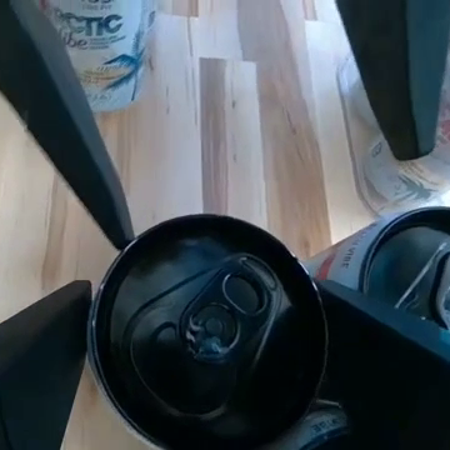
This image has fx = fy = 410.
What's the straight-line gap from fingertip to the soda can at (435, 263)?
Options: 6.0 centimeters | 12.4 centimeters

6.0 centimeters

